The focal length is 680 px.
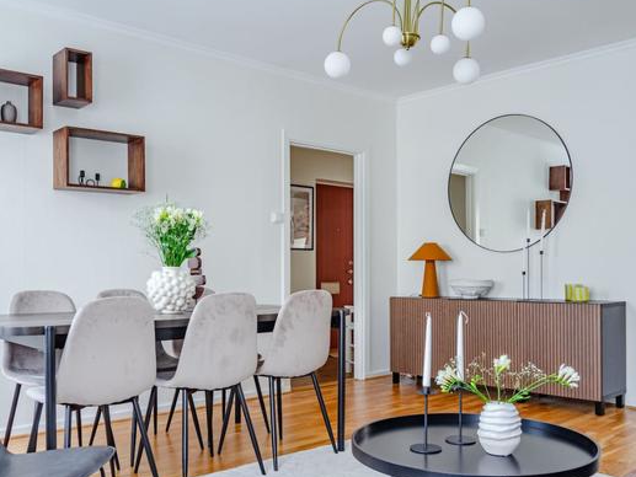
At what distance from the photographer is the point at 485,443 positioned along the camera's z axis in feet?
7.18

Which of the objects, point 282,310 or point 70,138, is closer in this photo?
point 282,310

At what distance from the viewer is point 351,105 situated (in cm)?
593

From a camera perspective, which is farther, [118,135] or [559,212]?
[559,212]

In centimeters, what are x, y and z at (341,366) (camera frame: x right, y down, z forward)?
(12, 67, 355)

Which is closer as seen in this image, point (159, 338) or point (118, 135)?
point (159, 338)

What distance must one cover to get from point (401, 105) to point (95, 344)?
14.5ft

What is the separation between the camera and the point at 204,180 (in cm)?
488

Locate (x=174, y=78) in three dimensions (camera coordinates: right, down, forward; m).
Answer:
(-1.01, -1.13, 4.73)

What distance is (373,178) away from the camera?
6.10 m

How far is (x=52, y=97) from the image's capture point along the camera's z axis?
410 centimetres

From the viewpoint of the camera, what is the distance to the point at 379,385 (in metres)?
5.62

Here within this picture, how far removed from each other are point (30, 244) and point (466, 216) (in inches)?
136

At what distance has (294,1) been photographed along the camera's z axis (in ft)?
13.3

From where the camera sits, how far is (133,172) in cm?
439

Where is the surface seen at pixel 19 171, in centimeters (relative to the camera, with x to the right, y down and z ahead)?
(-177, -40, 395)

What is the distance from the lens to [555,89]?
17.2ft

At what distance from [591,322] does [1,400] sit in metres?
3.70

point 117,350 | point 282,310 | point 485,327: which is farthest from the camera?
point 485,327

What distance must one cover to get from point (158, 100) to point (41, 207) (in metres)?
1.12

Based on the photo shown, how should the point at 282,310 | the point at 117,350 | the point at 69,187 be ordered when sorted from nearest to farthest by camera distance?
the point at 117,350, the point at 282,310, the point at 69,187

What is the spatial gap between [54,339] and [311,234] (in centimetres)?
569

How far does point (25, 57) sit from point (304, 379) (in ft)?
11.5
